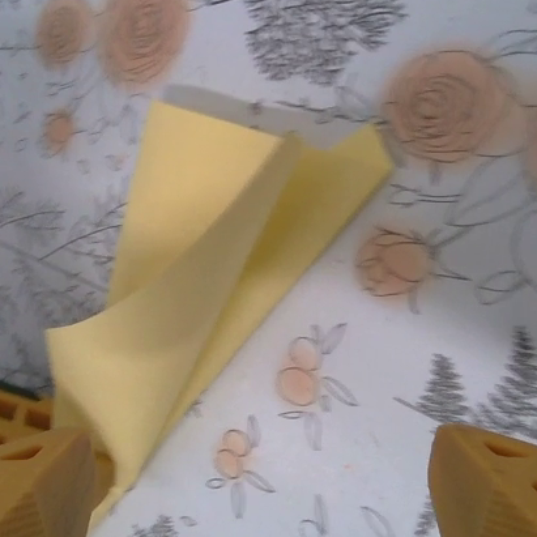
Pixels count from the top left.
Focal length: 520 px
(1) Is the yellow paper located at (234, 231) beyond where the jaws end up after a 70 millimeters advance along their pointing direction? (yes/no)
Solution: No
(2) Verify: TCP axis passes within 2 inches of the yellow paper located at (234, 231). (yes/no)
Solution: Yes
